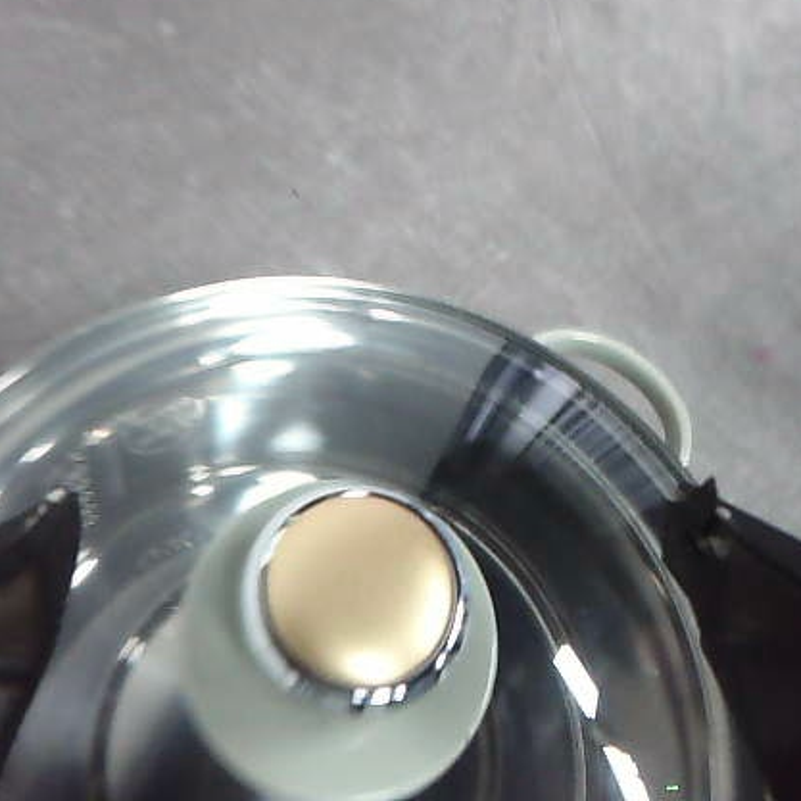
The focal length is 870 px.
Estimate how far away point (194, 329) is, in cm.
28.6
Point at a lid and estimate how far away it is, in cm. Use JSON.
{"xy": [250, 379], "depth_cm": 30.1}
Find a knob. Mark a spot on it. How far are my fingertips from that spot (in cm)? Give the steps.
Where the fingertips would meet: at (376, 517), depth ≈ 13.3 cm
Knob: at (360, 600), depth ≈ 18.3 cm
Forward = object depth − fingertip depth = 18.3 − 13.3 = 5.0 cm
Right of the fingertips ≈ -0.4 cm
Down from the fingertips ≈ 2.8 cm
Straight-line distance = √(forward² + right² + down²) = √(5.0² + (-0.4)² + 2.8²) = 5.7 cm
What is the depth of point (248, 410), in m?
0.306
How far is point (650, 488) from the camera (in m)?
0.276
